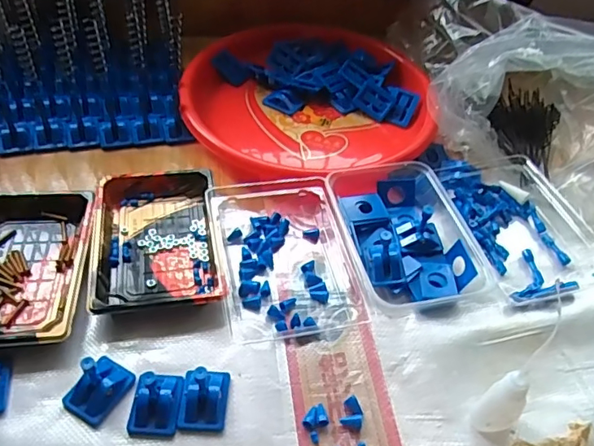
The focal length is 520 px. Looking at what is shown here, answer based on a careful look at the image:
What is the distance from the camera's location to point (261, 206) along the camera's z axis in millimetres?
540

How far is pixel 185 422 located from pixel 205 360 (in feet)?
0.173

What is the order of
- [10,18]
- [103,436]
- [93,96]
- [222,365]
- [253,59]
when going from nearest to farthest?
[103,436], [222,365], [10,18], [93,96], [253,59]

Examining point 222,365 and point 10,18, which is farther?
point 10,18

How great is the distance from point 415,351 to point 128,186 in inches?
12.50

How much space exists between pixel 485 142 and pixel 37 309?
483mm

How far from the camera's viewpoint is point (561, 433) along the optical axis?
38.5 centimetres

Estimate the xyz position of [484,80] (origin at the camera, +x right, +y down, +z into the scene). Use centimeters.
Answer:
(20.7, -15.6, 57.6)

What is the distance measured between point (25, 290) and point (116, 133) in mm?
215

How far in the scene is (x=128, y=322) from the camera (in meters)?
0.440

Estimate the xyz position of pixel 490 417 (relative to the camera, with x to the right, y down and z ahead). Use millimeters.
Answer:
(140, 141, 379)

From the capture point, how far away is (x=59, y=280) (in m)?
0.460

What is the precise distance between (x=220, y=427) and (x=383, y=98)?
0.433m

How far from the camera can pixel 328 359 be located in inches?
16.68

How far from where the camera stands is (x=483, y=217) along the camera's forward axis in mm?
537

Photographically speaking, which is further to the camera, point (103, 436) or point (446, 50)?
point (446, 50)

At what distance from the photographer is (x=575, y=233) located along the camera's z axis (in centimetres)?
51.1

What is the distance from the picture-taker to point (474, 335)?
0.448 meters

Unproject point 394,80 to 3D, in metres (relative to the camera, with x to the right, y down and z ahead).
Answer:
(0.129, -0.189, 0.692)

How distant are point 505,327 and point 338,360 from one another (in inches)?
5.96

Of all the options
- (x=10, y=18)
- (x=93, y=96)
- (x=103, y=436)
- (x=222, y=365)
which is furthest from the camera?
(x=93, y=96)

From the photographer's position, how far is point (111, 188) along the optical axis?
1.708ft

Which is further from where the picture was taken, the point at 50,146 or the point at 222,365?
the point at 50,146
